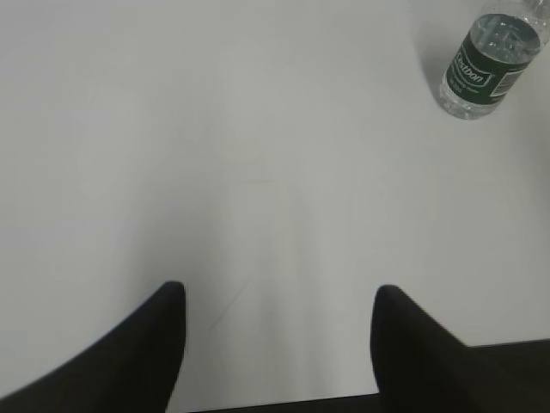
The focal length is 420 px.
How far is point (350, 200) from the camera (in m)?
0.38
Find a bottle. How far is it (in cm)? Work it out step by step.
Position in the image: (504, 39)
Opposite edges: (469, 33), (521, 73)
Apparent span = √((521 − 469)² + (73 − 33)²) = 66 px
Actual span ≈ 5.8 cm
Distance = focal length × actual span / apparent span = 420 × 5.8 / 66 = 36.9 cm
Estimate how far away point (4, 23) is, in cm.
52.1
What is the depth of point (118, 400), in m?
0.07
